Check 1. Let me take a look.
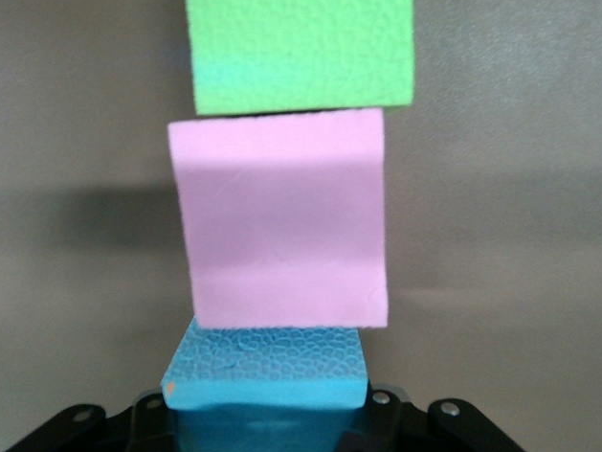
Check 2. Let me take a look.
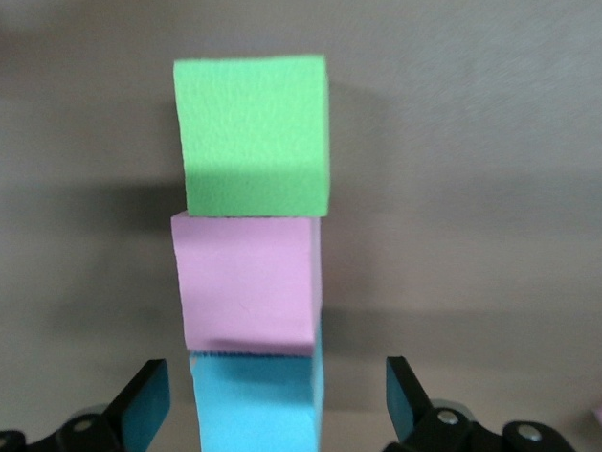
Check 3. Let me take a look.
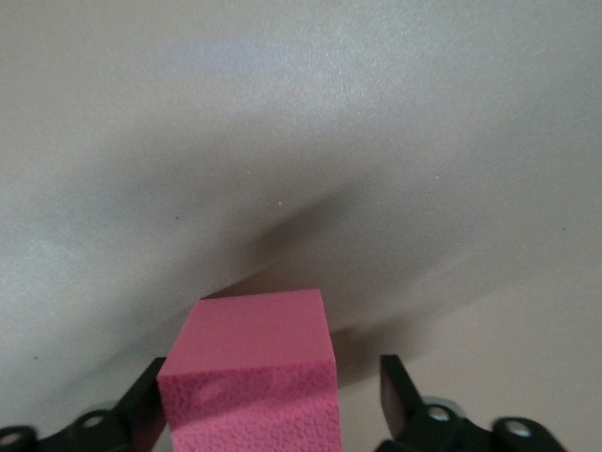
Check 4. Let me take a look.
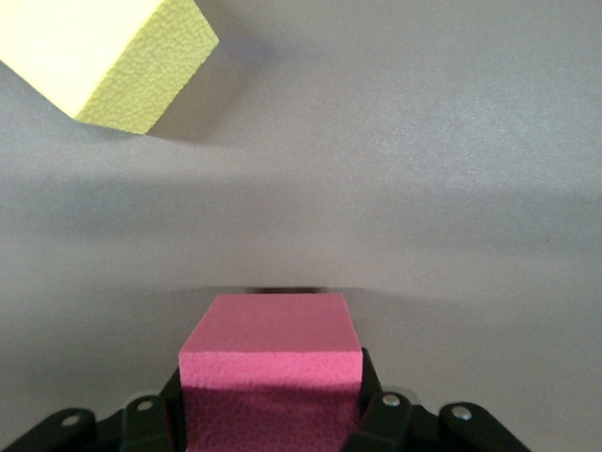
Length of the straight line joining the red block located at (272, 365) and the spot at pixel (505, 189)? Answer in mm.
140 millimetres
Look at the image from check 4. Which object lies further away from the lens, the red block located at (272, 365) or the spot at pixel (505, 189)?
the spot at pixel (505, 189)
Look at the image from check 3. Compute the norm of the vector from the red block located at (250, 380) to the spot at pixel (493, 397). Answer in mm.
150 millimetres
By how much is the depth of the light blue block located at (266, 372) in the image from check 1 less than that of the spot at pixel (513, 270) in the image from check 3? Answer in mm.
75 millimetres
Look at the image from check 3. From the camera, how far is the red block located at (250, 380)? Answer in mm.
120 millimetres
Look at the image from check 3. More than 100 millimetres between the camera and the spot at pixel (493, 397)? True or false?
true
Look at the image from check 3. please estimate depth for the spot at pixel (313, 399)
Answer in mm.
122 millimetres
